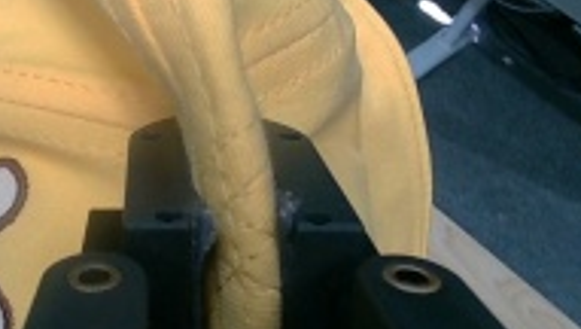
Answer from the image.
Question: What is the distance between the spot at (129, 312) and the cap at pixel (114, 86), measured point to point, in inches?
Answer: 2.5 inches

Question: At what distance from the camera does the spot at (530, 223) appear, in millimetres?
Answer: 1555 millimetres

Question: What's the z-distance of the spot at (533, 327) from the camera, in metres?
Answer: 0.524 metres

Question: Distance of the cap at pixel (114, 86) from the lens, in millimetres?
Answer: 119 millimetres

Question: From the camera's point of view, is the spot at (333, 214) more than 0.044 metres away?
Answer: Yes

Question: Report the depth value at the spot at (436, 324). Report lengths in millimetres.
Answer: 68 millimetres

